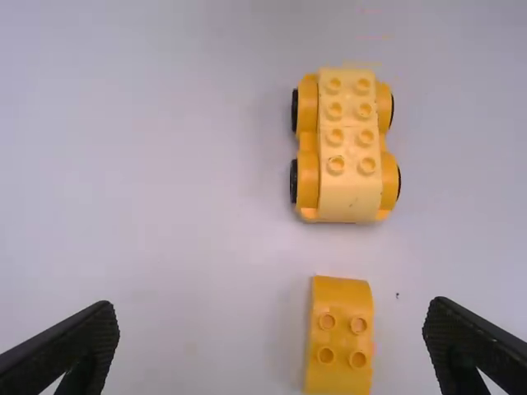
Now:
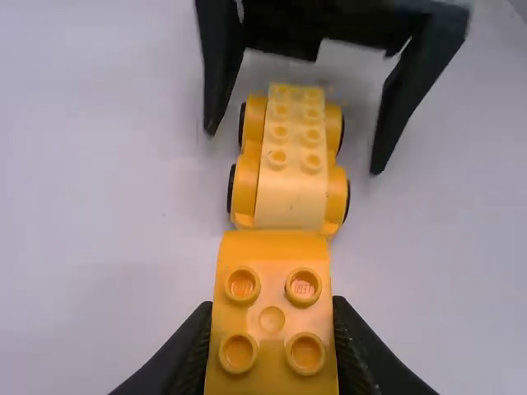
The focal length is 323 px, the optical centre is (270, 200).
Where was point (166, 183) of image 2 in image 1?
[233, 174]
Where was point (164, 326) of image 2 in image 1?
[253, 297]
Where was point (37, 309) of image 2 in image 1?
[159, 290]
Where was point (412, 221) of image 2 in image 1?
[456, 192]
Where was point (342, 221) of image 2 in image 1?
[393, 205]
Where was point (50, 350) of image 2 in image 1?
[176, 318]
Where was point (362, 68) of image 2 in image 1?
[411, 14]
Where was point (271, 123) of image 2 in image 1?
[327, 123]
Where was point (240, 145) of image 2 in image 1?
[294, 132]
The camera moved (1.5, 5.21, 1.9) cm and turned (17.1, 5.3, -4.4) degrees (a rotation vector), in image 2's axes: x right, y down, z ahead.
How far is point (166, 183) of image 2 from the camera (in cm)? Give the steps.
Same point in image 1: (233, 174)
Lens distortion: small
With the camera's turn undone = (233, 174) rotated by (-17.1, -5.3, 4.4) degrees = (199, 268)
Parallax in y = 268 - 183 = 85 px
Pixels from centre = 268 - 200 = 68 px
Depth = (focal length * move down - pixels from centre * move ahead) / parallax = (323 * 5.21 - 68 * 1.9) / 85 = (1682.83 - 129.2) / 85 = 1553.63 / 85 = 18.3 cm
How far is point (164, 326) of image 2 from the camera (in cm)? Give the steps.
Same point in image 1: (253, 297)
Lens distortion: small
With the camera's turn undone = (253, 297) rotated by (-17.1, -5.3, 4.4) degrees = (205, 415)
Parallax in y = 415 - 326 = 89 px
Pixels from centre = 415 - 200 = 215 px
Depth = (focal length * move down - pixels from centre * move ahead) / parallax = (323 * 5.21 - 215 * 1.9) / 89 = (1682.83 - 408.5) / 89 = 1274.33 / 89 = 14.3 cm
